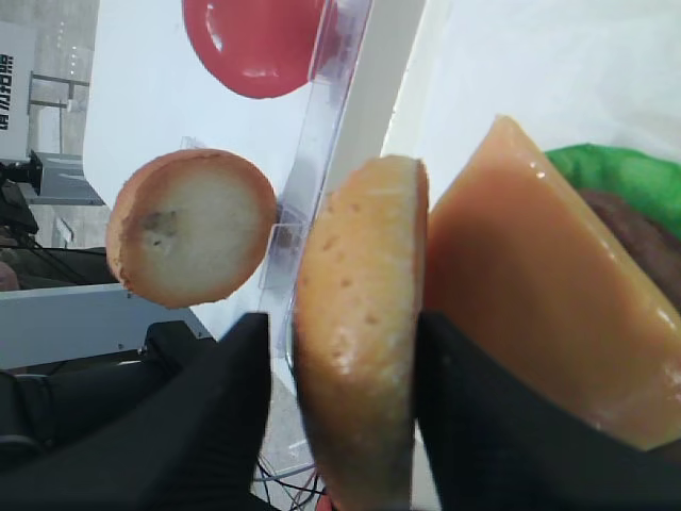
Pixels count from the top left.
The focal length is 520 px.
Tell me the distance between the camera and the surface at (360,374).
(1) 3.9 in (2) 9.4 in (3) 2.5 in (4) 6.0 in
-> 1
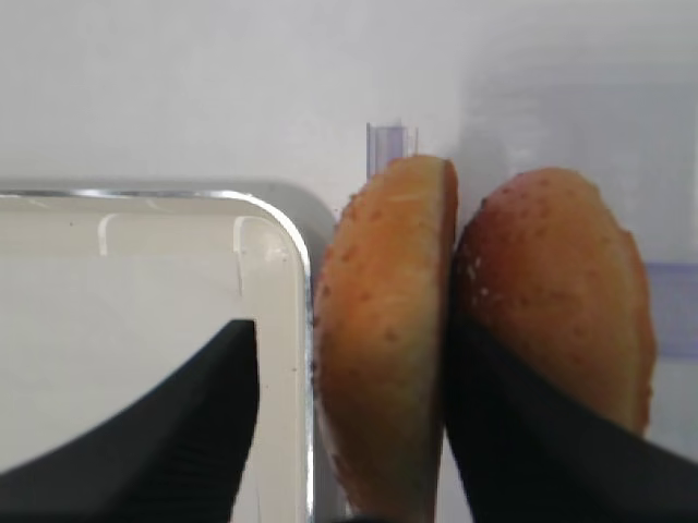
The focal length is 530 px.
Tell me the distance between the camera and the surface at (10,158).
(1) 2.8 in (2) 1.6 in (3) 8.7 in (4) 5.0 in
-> 3
